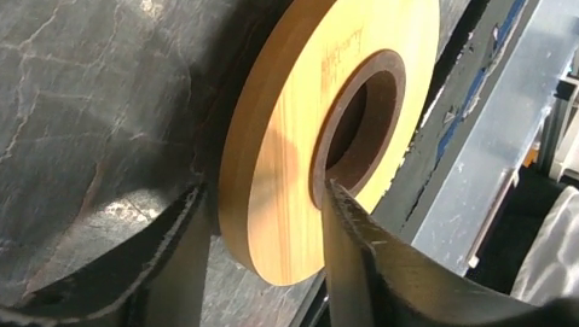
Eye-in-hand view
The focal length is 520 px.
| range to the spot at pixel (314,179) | 6.5 in |
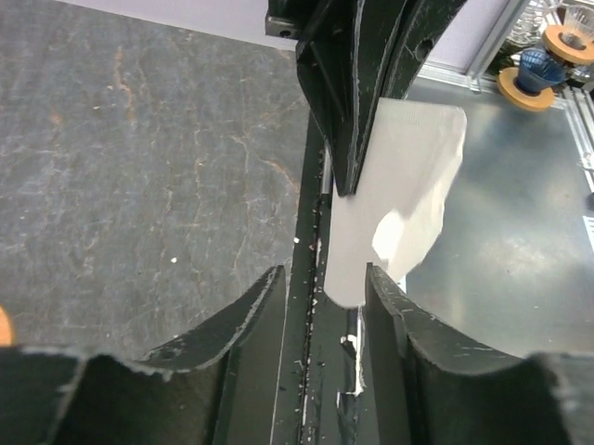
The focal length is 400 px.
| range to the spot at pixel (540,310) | 22.0 in |
